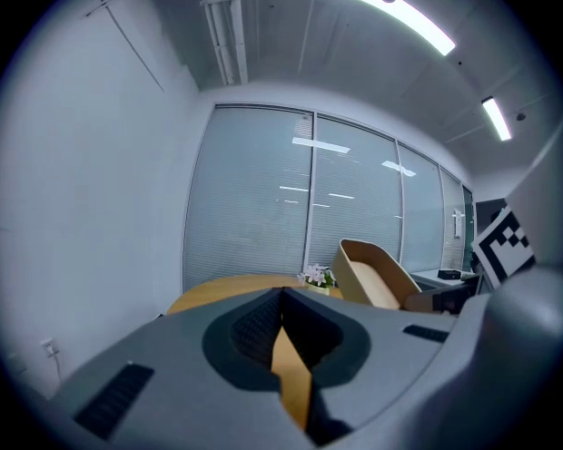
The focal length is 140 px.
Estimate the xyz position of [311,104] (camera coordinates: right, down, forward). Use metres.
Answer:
(0.264, -1.029, 0.934)

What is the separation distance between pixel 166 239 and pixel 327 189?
3.982 feet

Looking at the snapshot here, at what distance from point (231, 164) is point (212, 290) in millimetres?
802

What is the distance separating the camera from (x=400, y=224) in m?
1.016

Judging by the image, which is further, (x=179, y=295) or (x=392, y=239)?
(x=392, y=239)

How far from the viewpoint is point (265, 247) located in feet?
2.979

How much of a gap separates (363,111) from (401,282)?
1.584 m

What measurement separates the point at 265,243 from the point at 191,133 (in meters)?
1.023

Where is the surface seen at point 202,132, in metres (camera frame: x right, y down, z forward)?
(-0.597, -0.706, 0.841)

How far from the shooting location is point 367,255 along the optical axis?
207 mm

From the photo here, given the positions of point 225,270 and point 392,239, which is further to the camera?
point 392,239

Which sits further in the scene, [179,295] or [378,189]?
[378,189]

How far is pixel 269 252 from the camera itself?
0.910 m

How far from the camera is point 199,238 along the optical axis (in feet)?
2.820

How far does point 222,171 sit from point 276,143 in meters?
0.436

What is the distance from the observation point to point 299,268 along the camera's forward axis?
93.1 centimetres

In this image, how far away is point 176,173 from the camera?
0.812 metres

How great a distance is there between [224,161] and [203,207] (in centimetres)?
35.4

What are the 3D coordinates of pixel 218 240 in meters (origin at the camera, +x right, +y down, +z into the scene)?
(-0.427, 0.108, 0.874)

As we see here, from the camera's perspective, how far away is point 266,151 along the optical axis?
2.990 feet

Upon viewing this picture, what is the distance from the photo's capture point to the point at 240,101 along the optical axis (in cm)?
86.6
